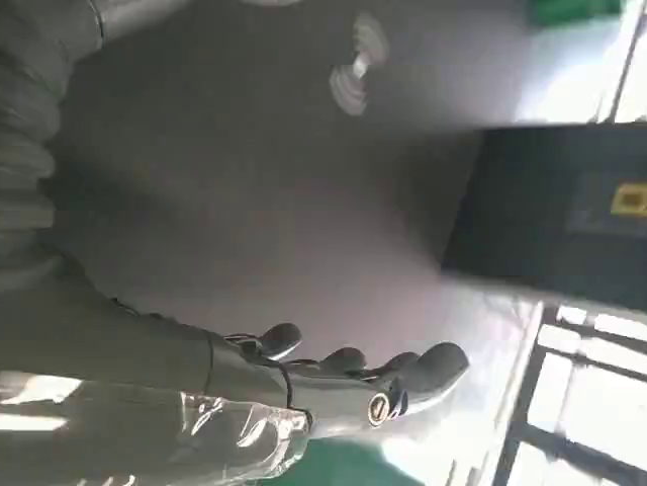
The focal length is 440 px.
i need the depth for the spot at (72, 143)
Depth: 14.6 cm.
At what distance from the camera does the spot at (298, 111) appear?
Depth: 21.7 cm.
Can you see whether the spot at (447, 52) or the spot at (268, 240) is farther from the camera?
Looks like the spot at (447, 52).
